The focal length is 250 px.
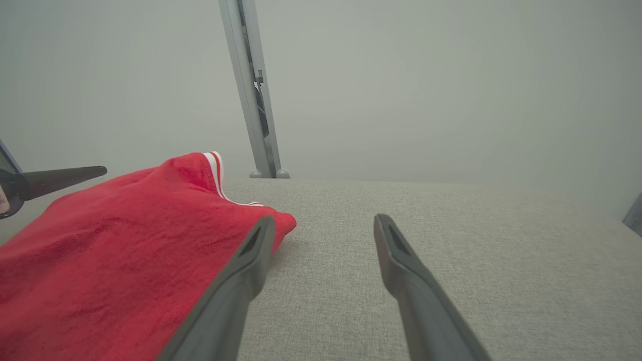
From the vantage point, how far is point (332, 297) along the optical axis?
0.647 ft

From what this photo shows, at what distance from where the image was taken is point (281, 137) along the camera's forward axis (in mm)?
680

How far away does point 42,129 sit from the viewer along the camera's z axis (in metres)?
0.77

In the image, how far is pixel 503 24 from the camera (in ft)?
1.52

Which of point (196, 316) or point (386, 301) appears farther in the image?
point (386, 301)

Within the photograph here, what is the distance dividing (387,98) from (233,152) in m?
0.44

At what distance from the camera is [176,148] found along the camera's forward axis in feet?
2.40

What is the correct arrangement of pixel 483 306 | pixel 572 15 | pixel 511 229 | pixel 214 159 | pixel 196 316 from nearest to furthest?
pixel 196 316
pixel 483 306
pixel 214 159
pixel 511 229
pixel 572 15

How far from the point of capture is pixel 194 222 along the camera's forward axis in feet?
0.60

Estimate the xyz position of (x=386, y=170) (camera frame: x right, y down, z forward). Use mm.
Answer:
(178, -81, 673)

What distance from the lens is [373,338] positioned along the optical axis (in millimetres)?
168

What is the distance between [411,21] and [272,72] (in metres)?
0.32

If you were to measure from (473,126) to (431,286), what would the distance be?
632 mm

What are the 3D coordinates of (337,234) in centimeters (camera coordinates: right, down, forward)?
(1.8, 3.7, 26.4)

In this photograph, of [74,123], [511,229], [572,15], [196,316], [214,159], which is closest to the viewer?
[196,316]

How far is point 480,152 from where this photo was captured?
0.60m

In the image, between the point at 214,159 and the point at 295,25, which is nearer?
the point at 214,159

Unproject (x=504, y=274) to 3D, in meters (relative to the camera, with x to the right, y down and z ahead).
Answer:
(0.159, 0.064, 0.211)

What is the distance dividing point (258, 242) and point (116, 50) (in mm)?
812

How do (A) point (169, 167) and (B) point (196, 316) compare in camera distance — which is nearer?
(B) point (196, 316)

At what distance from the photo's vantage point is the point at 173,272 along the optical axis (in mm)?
171

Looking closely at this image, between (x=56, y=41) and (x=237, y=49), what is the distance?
510 mm

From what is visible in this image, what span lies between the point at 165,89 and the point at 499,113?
2.690 ft
